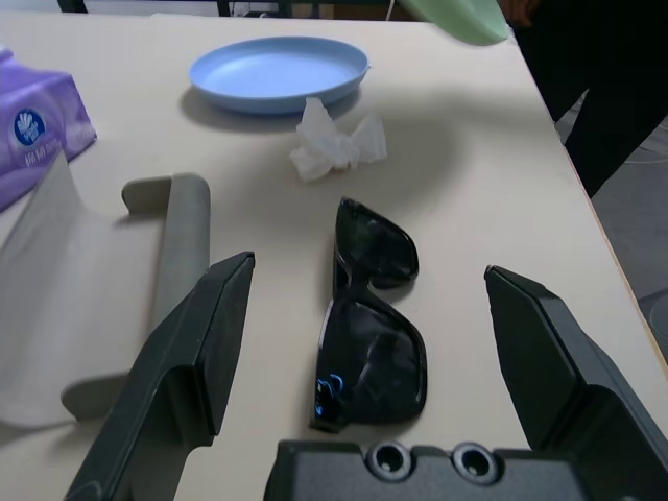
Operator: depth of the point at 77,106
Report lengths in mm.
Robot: About 347 millimetres.
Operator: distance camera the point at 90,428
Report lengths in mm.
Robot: About 183 millimetres.
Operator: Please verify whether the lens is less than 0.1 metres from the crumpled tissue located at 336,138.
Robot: No.
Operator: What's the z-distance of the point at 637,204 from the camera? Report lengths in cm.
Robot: About 145.4 centimetres.
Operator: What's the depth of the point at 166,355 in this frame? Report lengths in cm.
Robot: About 8.1 centimetres.
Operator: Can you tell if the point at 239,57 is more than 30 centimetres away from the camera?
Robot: Yes.
